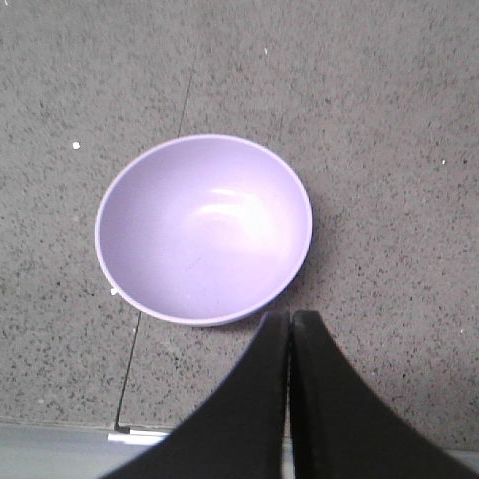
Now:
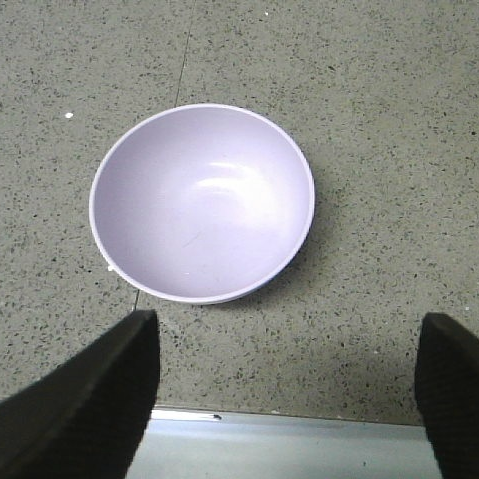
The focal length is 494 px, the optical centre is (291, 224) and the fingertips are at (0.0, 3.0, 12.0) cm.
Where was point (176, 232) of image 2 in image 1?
[178, 256]
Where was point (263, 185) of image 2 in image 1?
[262, 211]
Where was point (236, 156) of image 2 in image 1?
[236, 184]
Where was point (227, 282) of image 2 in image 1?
[227, 304]
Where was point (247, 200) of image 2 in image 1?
[247, 226]
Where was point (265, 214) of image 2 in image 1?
[264, 239]
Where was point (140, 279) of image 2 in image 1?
[142, 302]
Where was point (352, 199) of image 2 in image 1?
[348, 224]
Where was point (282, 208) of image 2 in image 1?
[280, 233]
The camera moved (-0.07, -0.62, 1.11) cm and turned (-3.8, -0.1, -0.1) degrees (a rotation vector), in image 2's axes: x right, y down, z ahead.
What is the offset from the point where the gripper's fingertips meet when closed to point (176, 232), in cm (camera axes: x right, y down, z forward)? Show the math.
Match in image 1: (178, 256)
Lens distortion: small
With the camera's turn undone = (178, 256) rotated by (3.8, 0.1, 0.1) degrees = (179, 223)
Disparity in y = 223 - 232 = -9 px, too small to triangulate
Depth: about 33.8 cm
Right of the camera = (x - centre x) * depth / focal length = (176 - 291) * 33.8 / 494 = -7.9 cm
Down from the camera = (y - centre y) * depth / focal length = (232 - 224) * 33.8 / 494 = 0.5 cm
From the fingertips = (right, down, depth) - fingertips = (-7.9, 0.5, 33.8) - (0.0, 3.0, 12.0) = (-7.9, -2.5, 21.8) cm
Between the fingers? no
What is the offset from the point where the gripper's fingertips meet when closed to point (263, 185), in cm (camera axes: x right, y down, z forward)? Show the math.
Match in image 1: (262, 211)
Lens distortion: small
With the camera's turn undone = (262, 211) rotated by (3.8, 0.1, 0.1) degrees = (263, 178)
Disparity in y = 178 - 185 = -7 px, too small to triangulate
Depth: about 34.1 cm
Right of the camera = (x - centre x) * depth / focal length = (263 - 291) * 34.1 / 494 = -1.9 cm
Down from the camera = (y - centre y) * depth / focal length = (185 - 224) * 34.1 / 494 = -2.7 cm
From the fingertips = (right, down, depth) - fingertips = (-1.9, -2.7, 34.1) - (0.0, 3.0, 12.0) = (-1.9, -5.7, 22.1) cm
Between the fingers? no
